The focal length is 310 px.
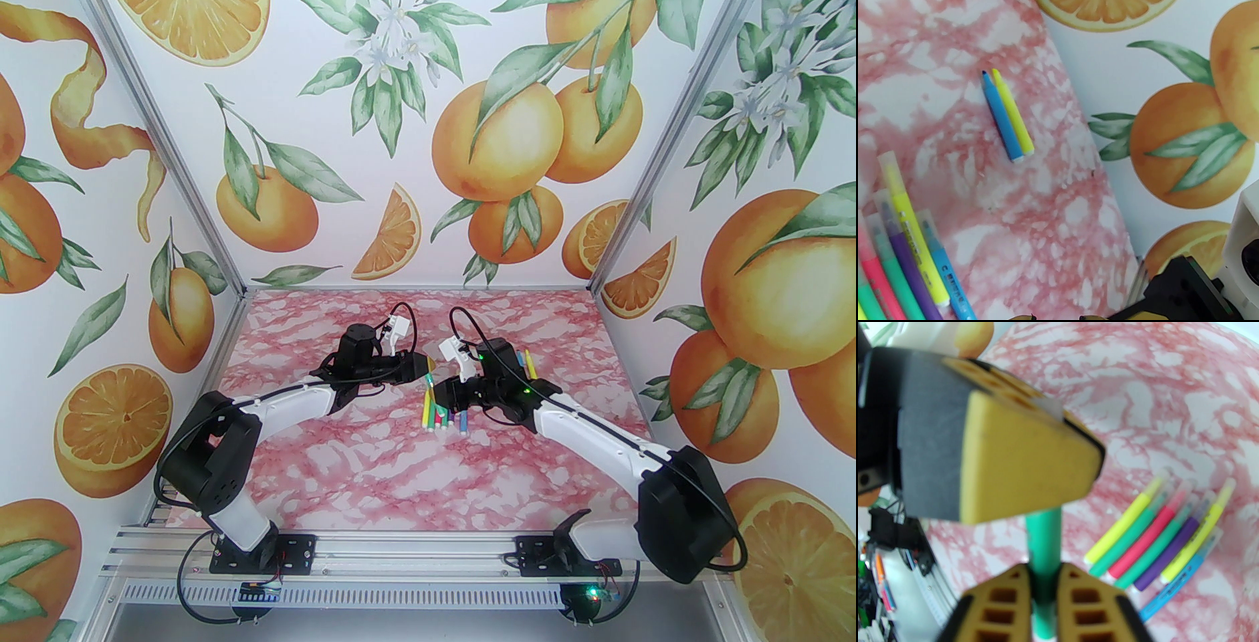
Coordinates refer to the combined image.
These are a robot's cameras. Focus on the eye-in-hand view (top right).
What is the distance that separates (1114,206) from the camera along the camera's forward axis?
0.634 meters

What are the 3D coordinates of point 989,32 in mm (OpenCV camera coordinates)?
(-99, -184, 417)

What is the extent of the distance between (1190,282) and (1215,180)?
0.525 m

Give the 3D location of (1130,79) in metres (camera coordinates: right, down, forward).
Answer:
(0.146, -0.164, 0.611)

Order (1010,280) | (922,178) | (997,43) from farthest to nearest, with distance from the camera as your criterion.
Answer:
(997,43) > (1010,280) > (922,178)

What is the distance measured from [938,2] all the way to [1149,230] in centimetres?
61.1

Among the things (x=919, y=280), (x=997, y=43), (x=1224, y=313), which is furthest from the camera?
(x=997, y=43)

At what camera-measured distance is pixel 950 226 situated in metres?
0.269

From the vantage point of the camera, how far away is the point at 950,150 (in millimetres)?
297

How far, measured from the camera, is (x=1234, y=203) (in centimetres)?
58.3

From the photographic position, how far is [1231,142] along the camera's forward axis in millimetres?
558

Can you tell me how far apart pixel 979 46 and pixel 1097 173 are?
12.99 inches

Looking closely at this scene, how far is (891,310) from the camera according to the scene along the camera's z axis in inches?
6.95

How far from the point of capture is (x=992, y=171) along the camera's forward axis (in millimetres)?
343

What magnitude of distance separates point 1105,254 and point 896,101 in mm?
422

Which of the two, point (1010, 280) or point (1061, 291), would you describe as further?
point (1061, 291)

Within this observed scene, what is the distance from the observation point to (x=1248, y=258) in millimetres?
88

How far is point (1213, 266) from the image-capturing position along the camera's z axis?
636 millimetres

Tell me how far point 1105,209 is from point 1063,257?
194 millimetres

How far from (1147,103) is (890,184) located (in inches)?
20.33

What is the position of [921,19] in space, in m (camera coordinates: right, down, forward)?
(-0.154, -0.162, 0.303)

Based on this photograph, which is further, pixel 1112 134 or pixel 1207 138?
pixel 1112 134

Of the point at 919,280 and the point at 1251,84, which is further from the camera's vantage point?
the point at 1251,84
